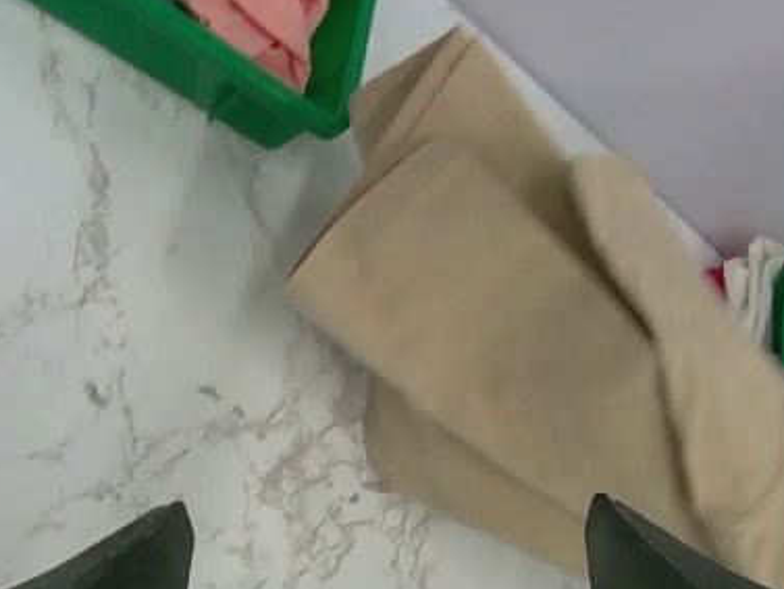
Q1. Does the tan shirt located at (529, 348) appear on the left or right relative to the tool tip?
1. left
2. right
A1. 2

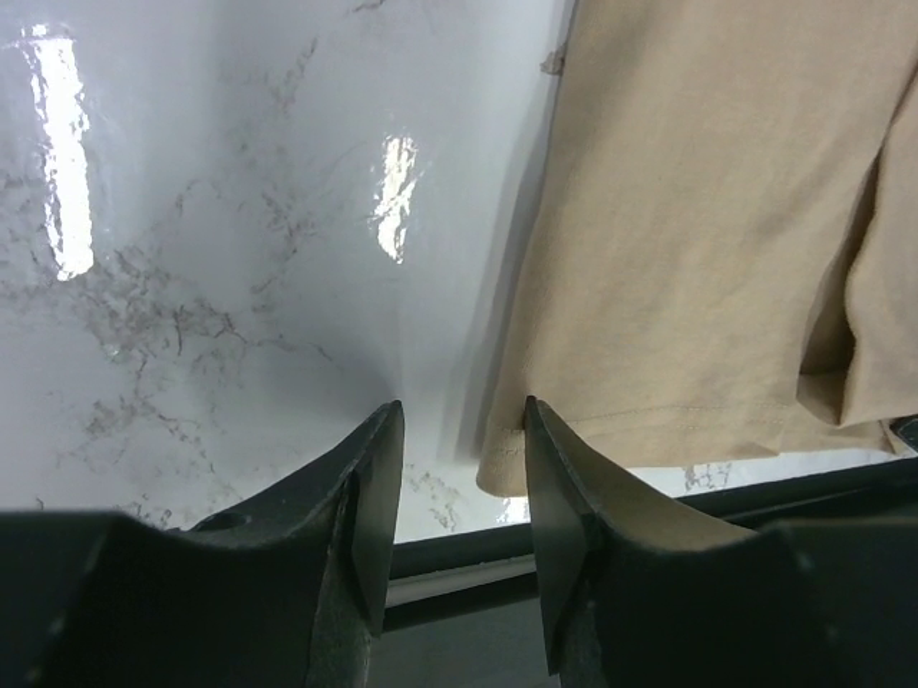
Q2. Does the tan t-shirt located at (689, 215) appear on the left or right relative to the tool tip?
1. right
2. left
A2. 1

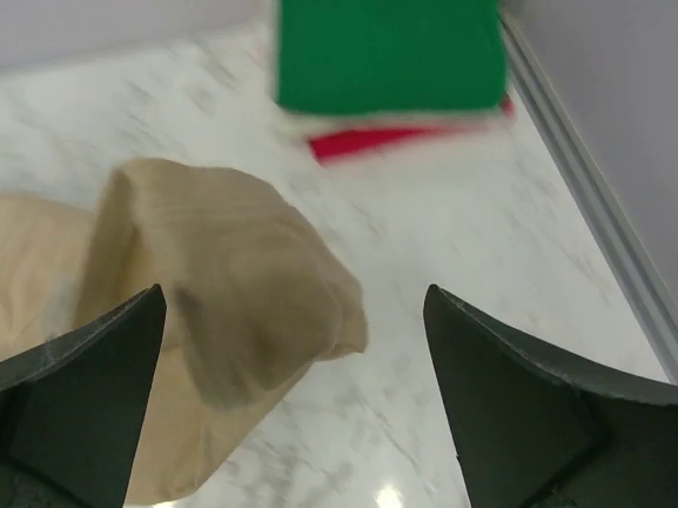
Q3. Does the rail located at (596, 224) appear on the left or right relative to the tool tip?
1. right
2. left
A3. 1

